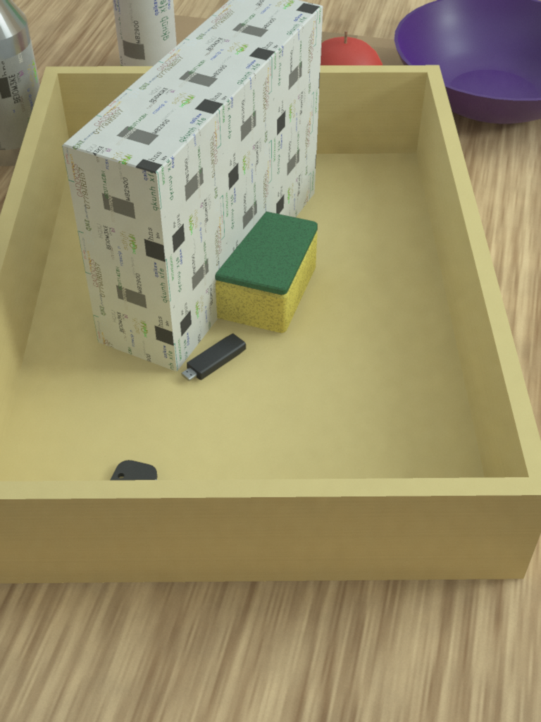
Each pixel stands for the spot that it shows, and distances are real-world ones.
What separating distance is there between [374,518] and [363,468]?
8.9 cm

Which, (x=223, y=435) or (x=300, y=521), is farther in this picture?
(x=223, y=435)

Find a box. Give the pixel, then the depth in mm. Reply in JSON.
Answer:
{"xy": [194, 171], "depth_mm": 522}

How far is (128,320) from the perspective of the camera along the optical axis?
57.7 cm

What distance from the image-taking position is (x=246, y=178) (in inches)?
23.26

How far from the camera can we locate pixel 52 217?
0.686 meters

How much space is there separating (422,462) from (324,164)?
0.991 feet

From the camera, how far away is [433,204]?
0.687m

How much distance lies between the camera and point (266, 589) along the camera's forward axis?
0.489 meters

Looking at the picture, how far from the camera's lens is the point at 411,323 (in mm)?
622

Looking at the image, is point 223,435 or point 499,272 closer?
point 223,435

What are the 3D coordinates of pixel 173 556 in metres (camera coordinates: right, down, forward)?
(-0.049, 0.099, 0.473)

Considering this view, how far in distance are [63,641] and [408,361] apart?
0.270 metres

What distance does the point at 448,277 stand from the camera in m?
0.634

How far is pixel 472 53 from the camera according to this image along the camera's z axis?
85.9 cm

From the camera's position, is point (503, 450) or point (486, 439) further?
point (486, 439)

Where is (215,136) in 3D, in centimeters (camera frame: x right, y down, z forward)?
(-3.1, -12.7, 53.2)

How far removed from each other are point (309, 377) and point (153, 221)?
0.483 ft
